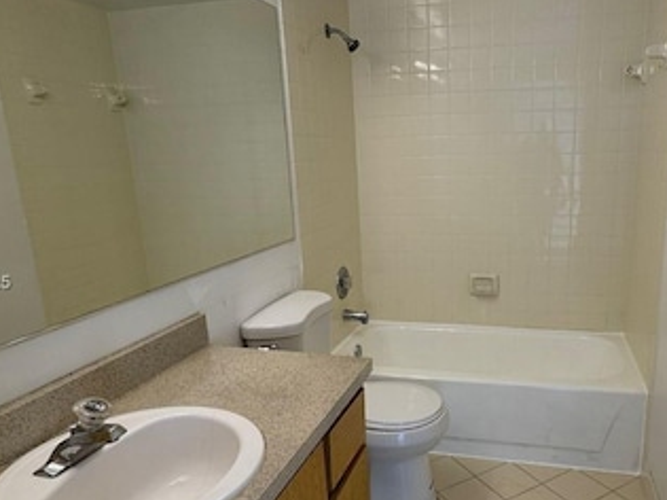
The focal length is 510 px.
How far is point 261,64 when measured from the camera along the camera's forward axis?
6.44 feet

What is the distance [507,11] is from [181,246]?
1.94m

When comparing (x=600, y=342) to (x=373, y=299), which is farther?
(x=373, y=299)

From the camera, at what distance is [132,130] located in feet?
4.74

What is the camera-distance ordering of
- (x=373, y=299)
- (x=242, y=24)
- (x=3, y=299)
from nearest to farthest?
(x=3, y=299), (x=242, y=24), (x=373, y=299)

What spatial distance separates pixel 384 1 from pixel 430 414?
6.80 ft

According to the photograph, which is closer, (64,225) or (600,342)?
(64,225)

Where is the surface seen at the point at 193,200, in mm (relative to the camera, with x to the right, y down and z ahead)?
(-396, -140, 1646)

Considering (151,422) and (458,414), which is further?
(458,414)

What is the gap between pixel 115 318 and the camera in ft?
4.37

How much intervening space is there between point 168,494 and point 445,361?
195 centimetres

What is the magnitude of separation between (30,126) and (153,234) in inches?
15.5

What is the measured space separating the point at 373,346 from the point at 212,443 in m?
1.78

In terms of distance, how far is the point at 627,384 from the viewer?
77.8 inches

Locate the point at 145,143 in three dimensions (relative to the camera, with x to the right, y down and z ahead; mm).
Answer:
(-478, -276, 1487)

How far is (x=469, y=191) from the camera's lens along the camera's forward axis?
2678 millimetres

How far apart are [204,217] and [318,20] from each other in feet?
4.00

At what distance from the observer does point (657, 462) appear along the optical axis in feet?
5.57

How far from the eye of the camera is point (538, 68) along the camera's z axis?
2430mm

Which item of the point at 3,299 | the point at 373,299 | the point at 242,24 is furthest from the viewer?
the point at 373,299

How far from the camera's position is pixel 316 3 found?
7.81 ft

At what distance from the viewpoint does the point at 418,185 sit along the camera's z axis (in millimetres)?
2782

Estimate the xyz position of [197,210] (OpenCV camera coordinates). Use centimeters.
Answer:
(-39, -11, 166)
